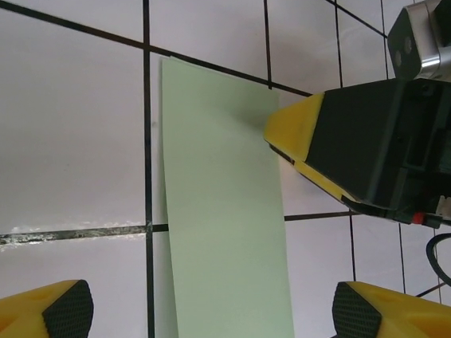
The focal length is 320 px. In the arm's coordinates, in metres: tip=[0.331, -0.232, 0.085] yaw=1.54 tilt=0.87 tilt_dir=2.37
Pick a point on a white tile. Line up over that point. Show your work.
White tile: at (49, 119)
Spot straight below the gripper: (114, 267)
Error right in the picture ≈ -0.034 m
Error up in the picture ≈ 0.067 m
Picture right, in the arm's axes = (cos(yaw), sin(yaw)) = (cos(1.54), sin(1.54)) = (0.031, 1.000)
Picture up, in the arm's axes = (-sin(yaw), cos(yaw)) = (-1.000, 0.031)
Move = error right × picture right + error up × picture up = -0.034 × (0.031, 1.000) + 0.067 × (-1.000, 0.031) = (-0.068, -0.032) m
Goal = tip + move = (0.331, -0.232) + (-0.068, -0.032) = (0.263, -0.264) m
Distance to move = √((-0.068)² + (-0.032)²) = 0.075 m
Lined up to begin with (within 0.02 m)? 0.075 ≥ 0.02, so no
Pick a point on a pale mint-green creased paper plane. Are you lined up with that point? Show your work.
Pale mint-green creased paper plane: at (222, 181)
Spot straight below the gripper: (114, 267)
Error right in the picture ≈ 0.067 m
Error up in the picture ≈ 0.047 m
Picture right, in the arm's axes = (cos(yaw), sin(yaw)) = (cos(1.54), sin(1.54)) = (0.031, 1.000)
Picture up, in the arm's axes = (-sin(yaw), cos(yaw)) = (-1.000, 0.031)
Move = error right × picture right + error up × picture up = 0.067 × (0.031, 1.000) + 0.047 × (-1.000, 0.031) = (-0.045, 0.068) m
Goal = tip + move = (0.331, -0.232) + (-0.045, 0.068) = (0.286, -0.164) m
Distance to move = √((-0.045)² + 0.068²) = 0.082 m
Lined up (within 0.02 m)? 0.082 ≥ 0.02, so no
